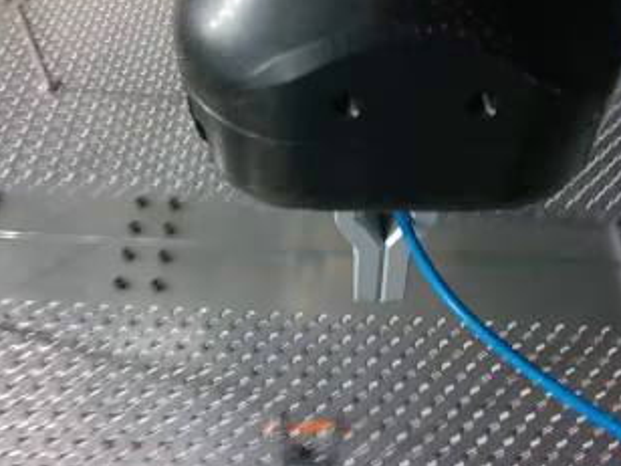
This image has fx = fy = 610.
Looking at the point at (168, 370) and the point at (31, 146), what sits nearer the lens is the point at (168, 370).
From the point at (31, 146) to the point at (73, 65) it is 12.5 centimetres.
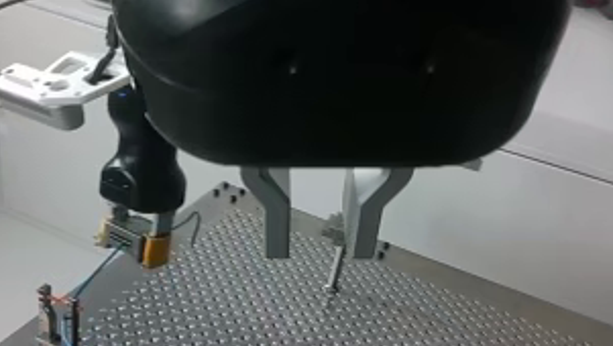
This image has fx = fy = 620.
Looking at the post at (56, 326) and the point at (255, 336), what sits nearer the lens is the post at (56, 326).
From the point at (251, 237) to the post at (56, 326) it is 42.3 centimetres.
